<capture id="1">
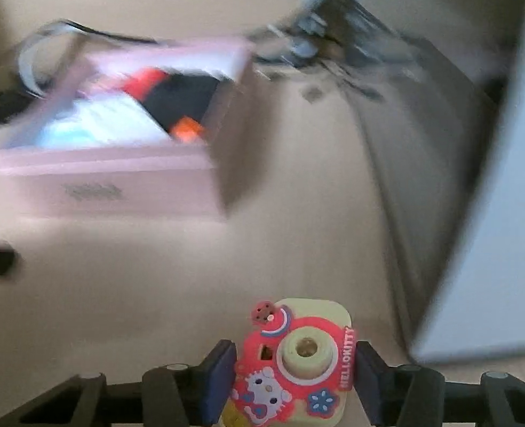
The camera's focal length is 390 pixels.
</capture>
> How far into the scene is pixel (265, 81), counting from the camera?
Around 44.9 cm
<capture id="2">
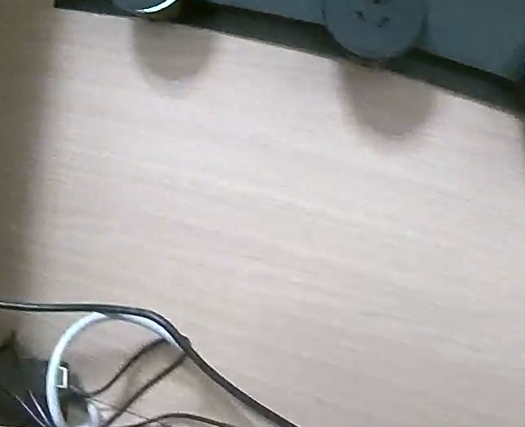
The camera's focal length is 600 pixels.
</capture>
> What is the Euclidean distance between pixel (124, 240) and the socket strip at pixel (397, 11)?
Around 23.8 cm
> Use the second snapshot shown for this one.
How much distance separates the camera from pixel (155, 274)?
Around 42.3 cm
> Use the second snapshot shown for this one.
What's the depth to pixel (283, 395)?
Around 41.5 cm
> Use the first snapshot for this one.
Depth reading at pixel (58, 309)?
Around 23.6 cm
